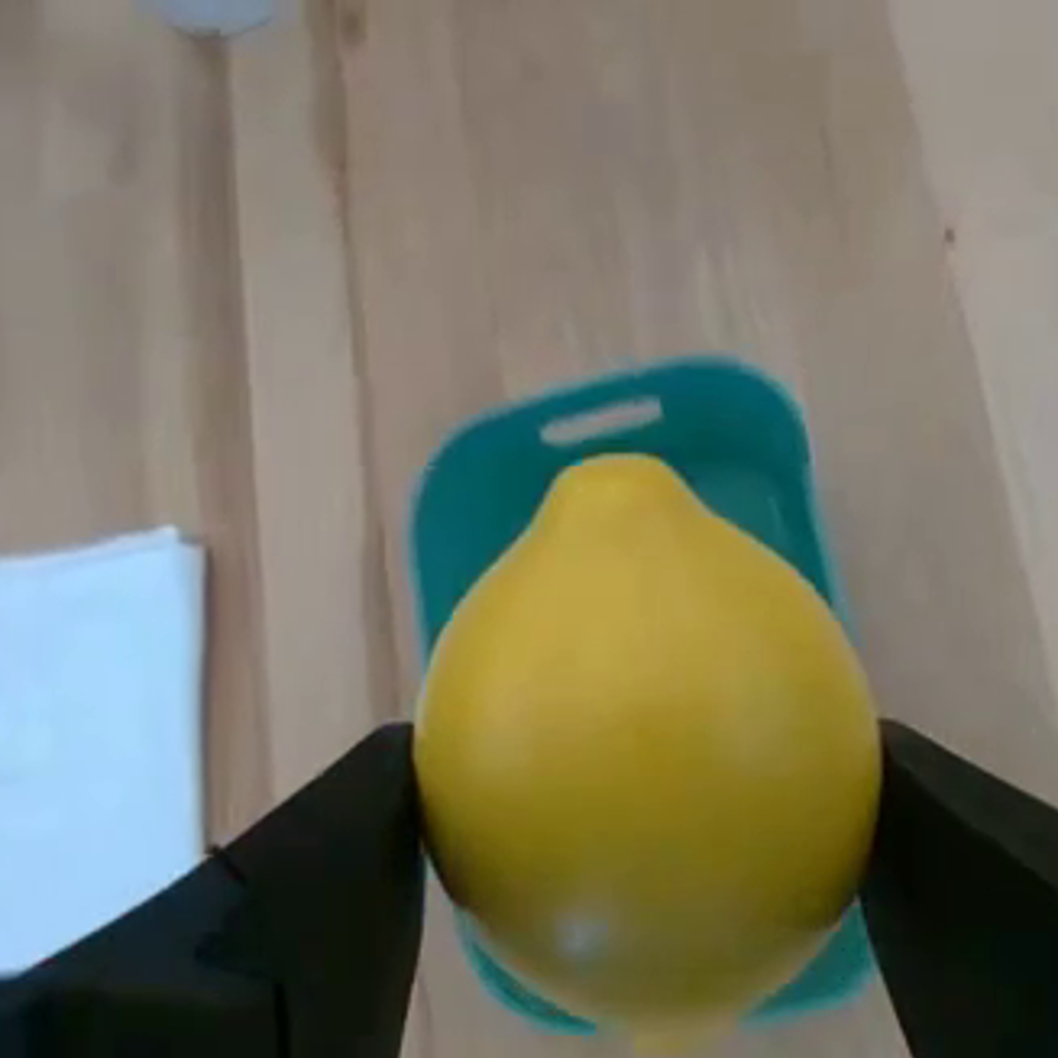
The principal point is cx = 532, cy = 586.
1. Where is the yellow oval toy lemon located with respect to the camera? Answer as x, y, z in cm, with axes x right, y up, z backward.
(0.9, -1.3, -8.1)
